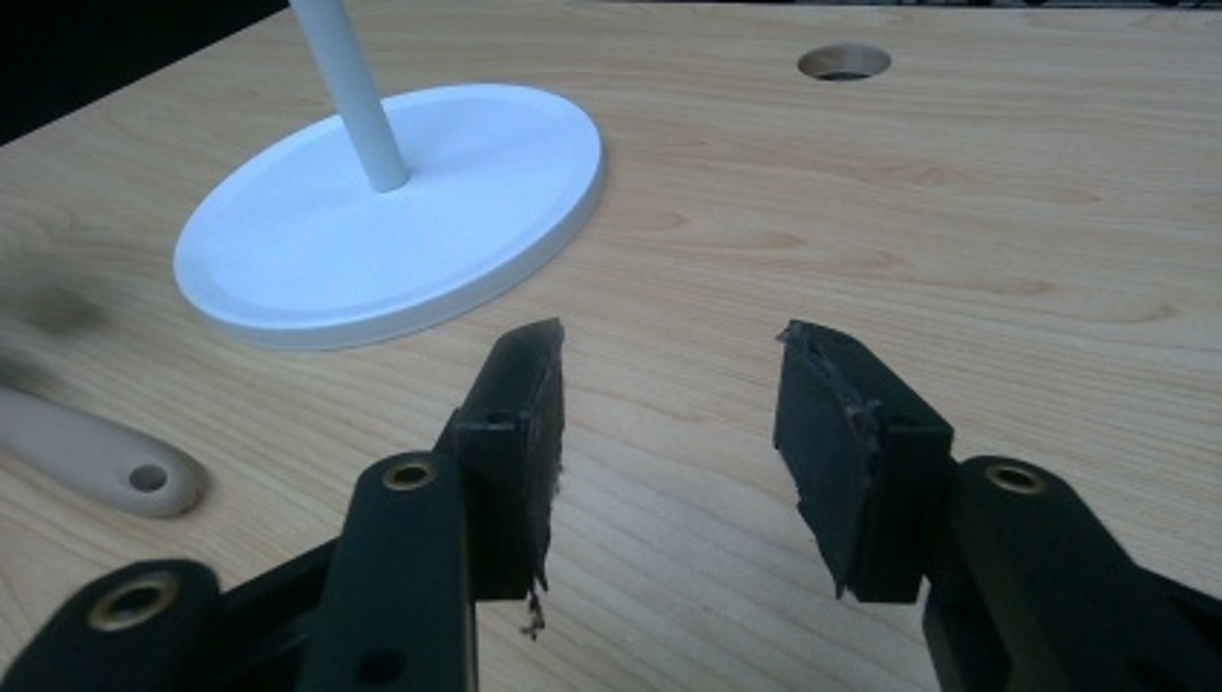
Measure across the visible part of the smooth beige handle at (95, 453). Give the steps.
True size ≈ 2.3 cm
Edge pixels: (81, 491), (107, 421)
Size in the image = √((107 - 81)² + (491 - 421)²) = 75 px
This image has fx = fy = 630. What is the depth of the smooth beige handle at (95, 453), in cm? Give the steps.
Depth = focal length × true size / size in the image = 630 × 2.3 / 75 = 19.3 cm
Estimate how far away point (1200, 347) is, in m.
0.183
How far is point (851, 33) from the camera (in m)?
0.374
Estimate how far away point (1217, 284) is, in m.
0.199
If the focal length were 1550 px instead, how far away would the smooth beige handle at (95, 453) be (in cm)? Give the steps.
Depth = focal length × true size / size in the image = 1550 × 2.3 / 75 = 47.5 cm
